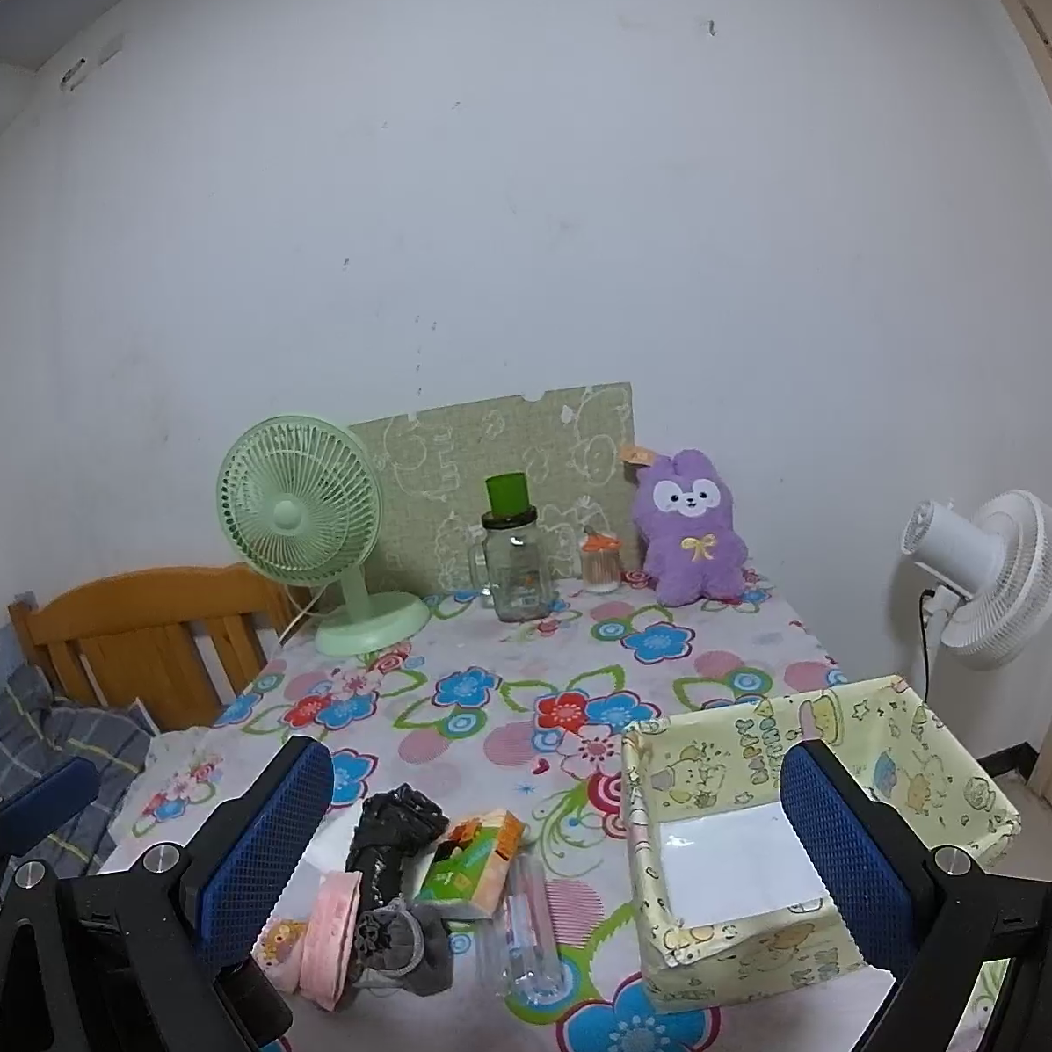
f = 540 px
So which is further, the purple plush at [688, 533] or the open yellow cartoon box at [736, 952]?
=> purple plush
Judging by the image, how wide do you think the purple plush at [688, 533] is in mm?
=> 125
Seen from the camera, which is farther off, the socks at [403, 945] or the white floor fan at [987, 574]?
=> white floor fan
